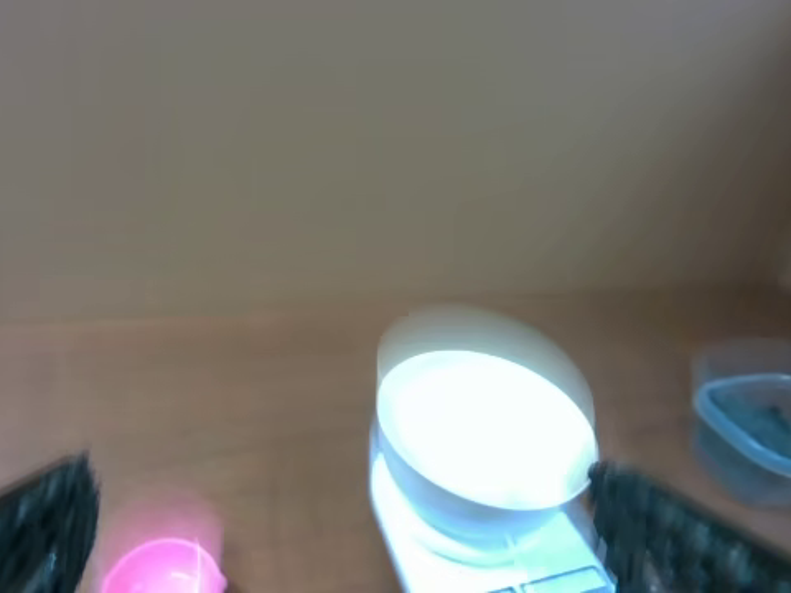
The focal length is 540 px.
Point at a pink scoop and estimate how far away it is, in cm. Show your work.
Location: (167, 567)
Edge pixels: (114, 565), (216, 565)
Size in pixels = 216 - 114 = 102 px
True size ≈ 6.8 cm
Depth = focal length × true size / size in pixels = 540 × 6.8 / 102 = 36.0 cm
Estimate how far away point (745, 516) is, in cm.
47.6
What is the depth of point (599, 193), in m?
0.751
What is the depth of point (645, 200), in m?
0.781
